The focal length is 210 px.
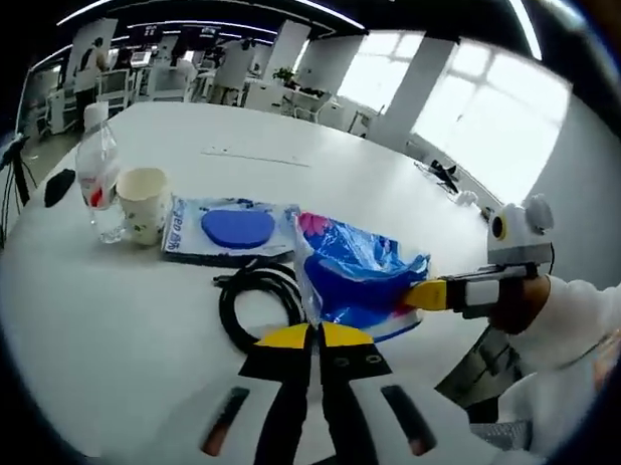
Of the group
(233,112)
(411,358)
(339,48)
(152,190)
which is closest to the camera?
(152,190)

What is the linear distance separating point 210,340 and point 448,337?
351mm

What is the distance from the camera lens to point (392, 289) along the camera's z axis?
0.535ft

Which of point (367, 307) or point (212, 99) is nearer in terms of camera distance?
point (367, 307)

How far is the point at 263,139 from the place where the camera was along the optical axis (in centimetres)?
60.7

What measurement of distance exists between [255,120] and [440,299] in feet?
2.830

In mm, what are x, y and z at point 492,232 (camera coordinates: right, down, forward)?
(195, 1, 164)

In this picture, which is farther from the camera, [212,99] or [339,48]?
[339,48]

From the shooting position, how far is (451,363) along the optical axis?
0.229 metres

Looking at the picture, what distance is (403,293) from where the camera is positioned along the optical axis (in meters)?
0.169

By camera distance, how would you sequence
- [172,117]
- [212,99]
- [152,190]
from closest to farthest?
[152,190], [172,117], [212,99]

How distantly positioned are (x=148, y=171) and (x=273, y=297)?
223 mm

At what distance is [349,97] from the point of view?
144.02 inches

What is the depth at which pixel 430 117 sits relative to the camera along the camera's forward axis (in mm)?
2164

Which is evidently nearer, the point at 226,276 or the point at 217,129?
the point at 226,276

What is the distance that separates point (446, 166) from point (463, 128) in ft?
1.806

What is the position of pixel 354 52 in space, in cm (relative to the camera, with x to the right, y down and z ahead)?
(92.5, -393.4, 331.5)

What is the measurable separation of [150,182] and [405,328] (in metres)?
0.311

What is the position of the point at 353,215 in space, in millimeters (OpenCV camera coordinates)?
(90, -36, 441)

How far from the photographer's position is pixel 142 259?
199mm

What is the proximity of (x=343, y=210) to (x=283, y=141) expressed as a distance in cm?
36.5

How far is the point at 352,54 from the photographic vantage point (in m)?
3.381

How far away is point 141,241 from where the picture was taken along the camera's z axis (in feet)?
0.667
